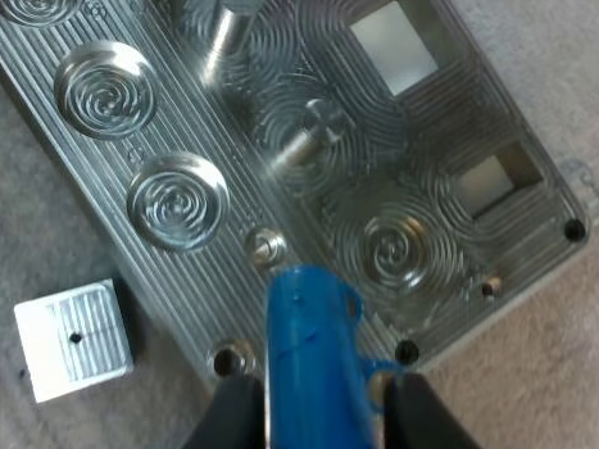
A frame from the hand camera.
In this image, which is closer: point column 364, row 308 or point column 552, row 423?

Point column 364, row 308.

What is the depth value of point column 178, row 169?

31.3 cm.

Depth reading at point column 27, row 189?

35.2 cm.

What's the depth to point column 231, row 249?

31.3 cm.

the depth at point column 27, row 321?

31.8 cm.

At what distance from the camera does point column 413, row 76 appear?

36.2 cm.

